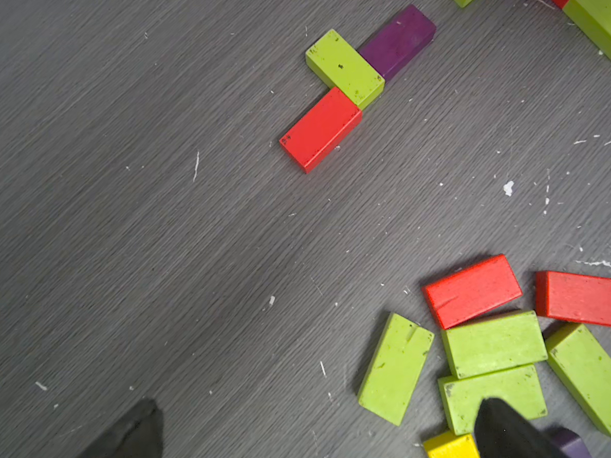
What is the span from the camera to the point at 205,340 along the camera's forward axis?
0.820ft

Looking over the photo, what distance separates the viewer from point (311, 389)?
0.779 feet

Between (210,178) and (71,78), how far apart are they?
0.511 ft

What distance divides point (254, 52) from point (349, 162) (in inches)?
4.82

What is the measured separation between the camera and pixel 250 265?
25.7 centimetres

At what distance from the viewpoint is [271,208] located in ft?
0.865

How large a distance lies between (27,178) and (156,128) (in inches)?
4.45

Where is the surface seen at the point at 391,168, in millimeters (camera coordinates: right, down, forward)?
(66, -44, 261)

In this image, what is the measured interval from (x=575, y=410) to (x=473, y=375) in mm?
73

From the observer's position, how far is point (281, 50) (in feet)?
0.944

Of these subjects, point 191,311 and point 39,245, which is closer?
point 191,311

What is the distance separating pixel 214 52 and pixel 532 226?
0.282m

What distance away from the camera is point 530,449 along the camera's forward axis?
0.074m

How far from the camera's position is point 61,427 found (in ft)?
0.815

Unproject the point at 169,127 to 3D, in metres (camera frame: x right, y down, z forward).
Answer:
(-0.111, -0.078, 0.284)

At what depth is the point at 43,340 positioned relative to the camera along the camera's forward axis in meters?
0.261

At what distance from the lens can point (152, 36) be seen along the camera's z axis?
0.301 metres

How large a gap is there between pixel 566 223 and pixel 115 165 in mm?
345

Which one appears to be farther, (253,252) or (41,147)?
(41,147)

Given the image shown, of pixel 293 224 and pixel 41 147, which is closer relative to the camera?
pixel 293 224

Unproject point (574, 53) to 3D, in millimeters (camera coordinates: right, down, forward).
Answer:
(213, -131, 265)
